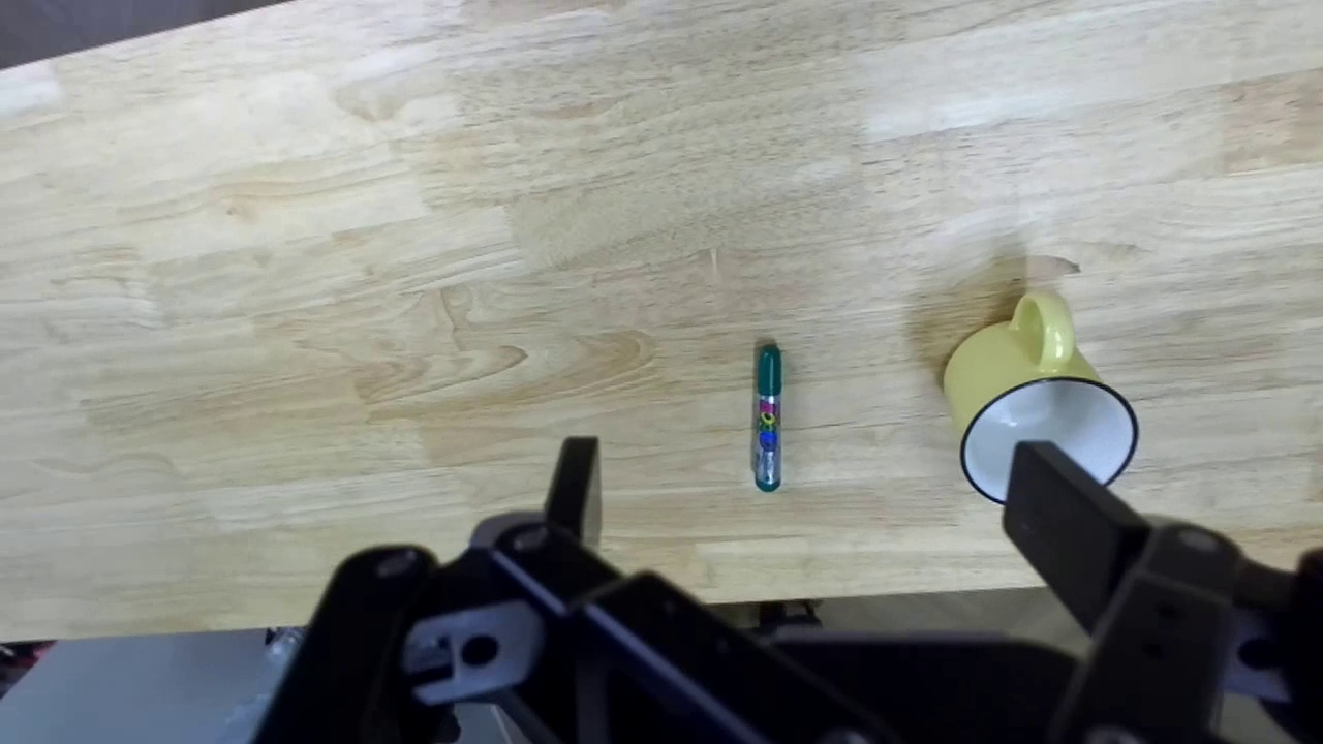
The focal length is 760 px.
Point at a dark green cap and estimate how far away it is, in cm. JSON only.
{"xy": [769, 354], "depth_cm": 51.6}
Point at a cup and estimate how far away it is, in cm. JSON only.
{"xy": [1068, 409], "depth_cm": 49.7}
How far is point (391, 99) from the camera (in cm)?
46.9
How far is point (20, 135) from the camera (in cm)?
51.2
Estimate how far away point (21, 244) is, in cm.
55.6
